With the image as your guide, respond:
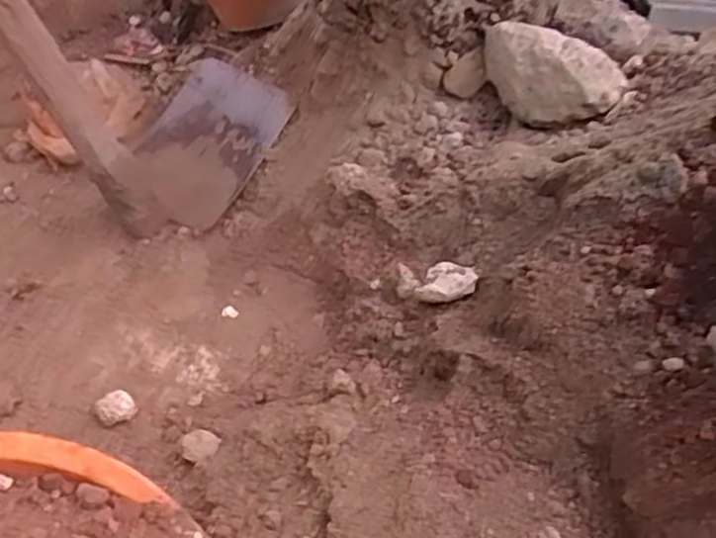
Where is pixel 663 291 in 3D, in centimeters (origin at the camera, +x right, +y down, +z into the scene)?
(22.1, 1.6, 55.1)

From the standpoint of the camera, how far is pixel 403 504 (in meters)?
0.57

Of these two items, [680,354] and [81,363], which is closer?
[680,354]

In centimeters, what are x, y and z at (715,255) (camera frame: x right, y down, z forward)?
(25.4, -0.9, 54.1)

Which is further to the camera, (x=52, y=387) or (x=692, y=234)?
(x=52, y=387)

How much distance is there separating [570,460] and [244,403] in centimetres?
34.5

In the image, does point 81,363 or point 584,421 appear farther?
point 81,363

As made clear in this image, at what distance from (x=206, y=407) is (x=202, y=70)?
49.0 cm

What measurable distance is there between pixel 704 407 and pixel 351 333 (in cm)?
36.3

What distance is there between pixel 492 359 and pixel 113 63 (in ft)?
2.82

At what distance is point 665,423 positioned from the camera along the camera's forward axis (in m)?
0.52

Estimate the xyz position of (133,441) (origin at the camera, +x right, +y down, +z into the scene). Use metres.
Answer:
(-0.225, 0.173, 0.762)

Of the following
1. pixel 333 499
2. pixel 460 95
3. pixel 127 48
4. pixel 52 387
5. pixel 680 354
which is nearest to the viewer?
pixel 680 354

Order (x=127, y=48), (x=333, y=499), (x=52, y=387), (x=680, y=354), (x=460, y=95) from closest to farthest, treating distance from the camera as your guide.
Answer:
(x=680, y=354) < (x=333, y=499) < (x=52, y=387) < (x=460, y=95) < (x=127, y=48)

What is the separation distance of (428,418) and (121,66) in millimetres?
822

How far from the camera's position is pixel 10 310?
2.957ft

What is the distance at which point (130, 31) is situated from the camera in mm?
1242

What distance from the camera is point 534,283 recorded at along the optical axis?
0.62 m

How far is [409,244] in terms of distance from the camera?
805 mm

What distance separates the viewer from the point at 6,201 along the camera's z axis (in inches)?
40.07

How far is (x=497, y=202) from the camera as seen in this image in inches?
29.34

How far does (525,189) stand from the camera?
725 millimetres

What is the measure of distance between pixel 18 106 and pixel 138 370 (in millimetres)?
526
